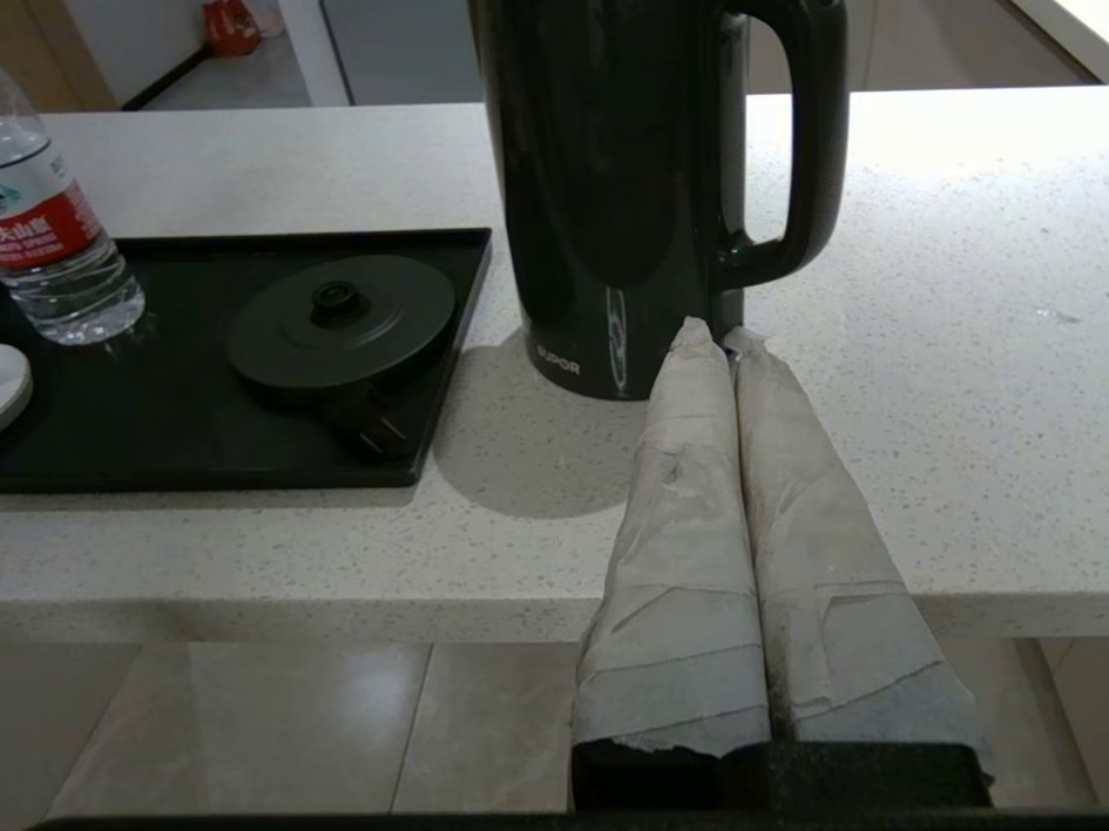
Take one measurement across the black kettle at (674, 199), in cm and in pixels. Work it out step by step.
Actual size: about 16.2 cm
Edge pixels: (504, 199), (839, 199)
Size in pixels = 839 - 504 = 335 px
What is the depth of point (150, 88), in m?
3.139
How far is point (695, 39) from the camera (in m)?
0.310
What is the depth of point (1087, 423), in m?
0.407
